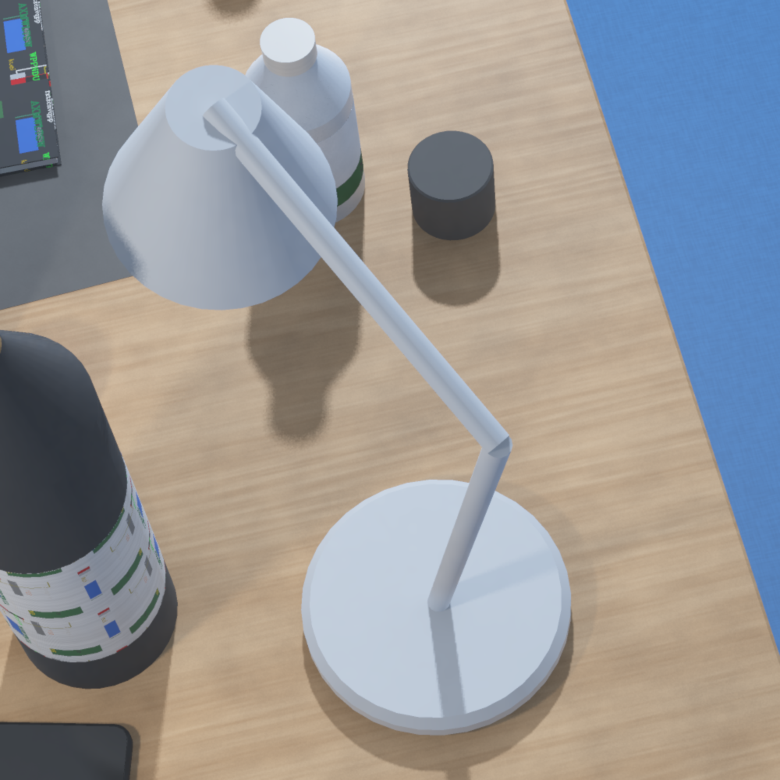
The distance between the lens and the cylinder located at (452, 185) is 1.26 m.
From the lens, the spot at (274, 86) is about 1.21 m away.
Ranking the spot at (221, 110) and the spot at (366, 133) by depth, the farther comes out as the spot at (366, 133).
The depth of the spot at (441, 656) is 1.16 m.
The distance from the spot at (331, 582) to the cylinder located at (452, 185) is 0.24 m.
The distance from the camera to the spot at (413, 171) is 1.27 m.
